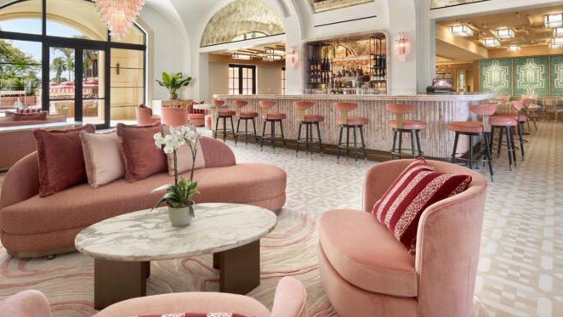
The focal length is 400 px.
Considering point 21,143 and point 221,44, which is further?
point 221,44

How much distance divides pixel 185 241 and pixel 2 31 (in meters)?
10.9

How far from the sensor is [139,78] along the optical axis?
1312 cm

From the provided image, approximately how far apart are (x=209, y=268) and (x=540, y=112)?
1779 cm

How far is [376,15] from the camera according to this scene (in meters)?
9.22

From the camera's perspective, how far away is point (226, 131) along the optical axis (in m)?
10.6

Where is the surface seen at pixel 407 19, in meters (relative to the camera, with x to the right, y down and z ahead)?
(2.57, -2.86, 8.73)

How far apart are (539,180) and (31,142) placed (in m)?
7.53

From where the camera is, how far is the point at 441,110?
6.90 meters

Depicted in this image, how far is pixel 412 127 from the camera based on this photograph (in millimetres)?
6498

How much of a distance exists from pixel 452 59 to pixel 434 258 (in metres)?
17.7

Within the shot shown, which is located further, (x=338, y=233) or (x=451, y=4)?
(x=451, y=4)

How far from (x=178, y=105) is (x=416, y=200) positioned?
11.9 meters

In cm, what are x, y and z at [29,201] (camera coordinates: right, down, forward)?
(-188, 32, 285)

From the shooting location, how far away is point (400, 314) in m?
1.88

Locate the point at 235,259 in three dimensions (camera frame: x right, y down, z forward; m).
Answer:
(-0.28, 0.60, 2.35)

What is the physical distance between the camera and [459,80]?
65.9 ft

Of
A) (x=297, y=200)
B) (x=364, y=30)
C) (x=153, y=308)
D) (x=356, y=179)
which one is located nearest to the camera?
(x=153, y=308)

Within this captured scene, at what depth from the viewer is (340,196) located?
481 cm

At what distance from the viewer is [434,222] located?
5.95 feet

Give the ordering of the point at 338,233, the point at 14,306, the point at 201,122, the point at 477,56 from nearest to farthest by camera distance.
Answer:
the point at 14,306
the point at 338,233
the point at 201,122
the point at 477,56

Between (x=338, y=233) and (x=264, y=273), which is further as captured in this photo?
(x=264, y=273)

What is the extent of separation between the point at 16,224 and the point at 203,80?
38.7ft
